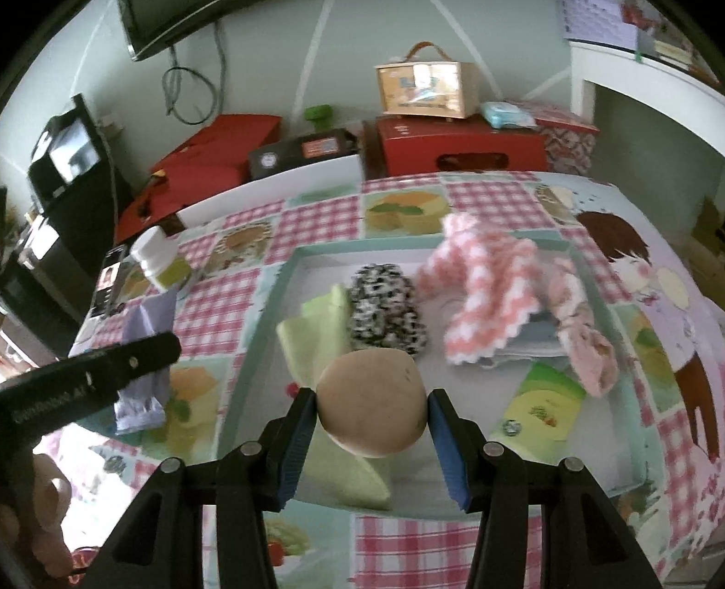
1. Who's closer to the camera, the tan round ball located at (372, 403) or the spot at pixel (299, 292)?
The tan round ball located at (372, 403)
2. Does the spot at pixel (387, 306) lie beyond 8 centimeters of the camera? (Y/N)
Y
